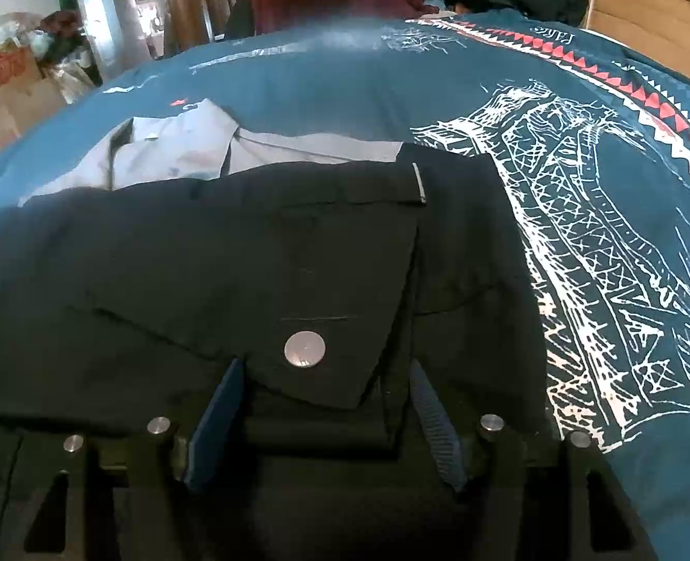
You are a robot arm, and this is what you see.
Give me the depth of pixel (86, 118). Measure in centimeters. 39cm
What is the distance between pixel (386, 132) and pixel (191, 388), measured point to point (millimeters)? 202mm
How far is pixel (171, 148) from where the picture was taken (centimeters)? 23cm
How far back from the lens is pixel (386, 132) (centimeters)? 21cm
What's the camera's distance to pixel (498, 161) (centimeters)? 18cm
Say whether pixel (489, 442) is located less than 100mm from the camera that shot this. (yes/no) Yes
